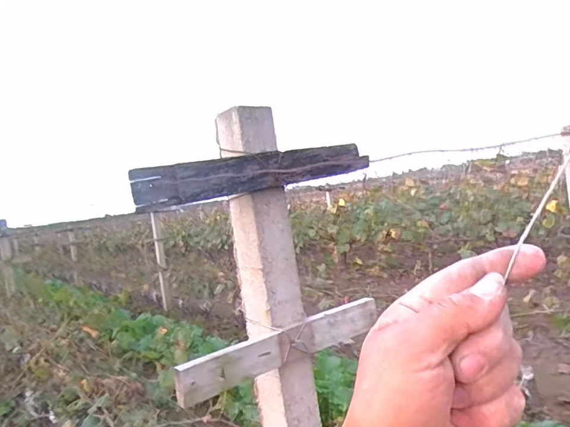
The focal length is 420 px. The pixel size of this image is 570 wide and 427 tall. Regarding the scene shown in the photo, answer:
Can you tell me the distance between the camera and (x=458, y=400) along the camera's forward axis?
224 millimetres

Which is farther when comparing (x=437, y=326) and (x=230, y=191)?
(x=230, y=191)

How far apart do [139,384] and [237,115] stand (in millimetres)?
1846

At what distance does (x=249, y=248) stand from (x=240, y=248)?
3.0 cm

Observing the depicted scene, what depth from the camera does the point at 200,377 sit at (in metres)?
0.79

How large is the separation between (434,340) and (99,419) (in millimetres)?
2106

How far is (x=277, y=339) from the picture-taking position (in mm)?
901

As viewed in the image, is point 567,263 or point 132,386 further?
point 567,263

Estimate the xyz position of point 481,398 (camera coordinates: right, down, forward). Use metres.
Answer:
(0.102, 0.096, 0.218)

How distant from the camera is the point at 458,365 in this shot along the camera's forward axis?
0.21m

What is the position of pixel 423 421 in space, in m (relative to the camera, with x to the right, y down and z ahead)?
(0.064, 0.097, 0.196)

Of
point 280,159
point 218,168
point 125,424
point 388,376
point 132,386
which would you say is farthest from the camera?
point 132,386

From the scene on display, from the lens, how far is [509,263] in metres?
0.22

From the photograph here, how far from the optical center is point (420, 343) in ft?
0.67

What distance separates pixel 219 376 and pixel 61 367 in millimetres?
1923

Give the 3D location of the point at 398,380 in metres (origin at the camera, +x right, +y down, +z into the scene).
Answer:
(0.054, 0.079, 0.200)

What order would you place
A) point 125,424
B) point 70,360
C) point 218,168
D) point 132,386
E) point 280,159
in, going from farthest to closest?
point 70,360 > point 132,386 > point 125,424 > point 280,159 > point 218,168

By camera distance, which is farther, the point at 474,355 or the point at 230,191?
the point at 230,191

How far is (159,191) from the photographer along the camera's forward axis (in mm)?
759

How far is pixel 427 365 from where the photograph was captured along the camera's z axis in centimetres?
20.1

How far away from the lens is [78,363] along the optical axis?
2336mm

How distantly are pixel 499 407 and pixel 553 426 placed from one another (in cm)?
206.3
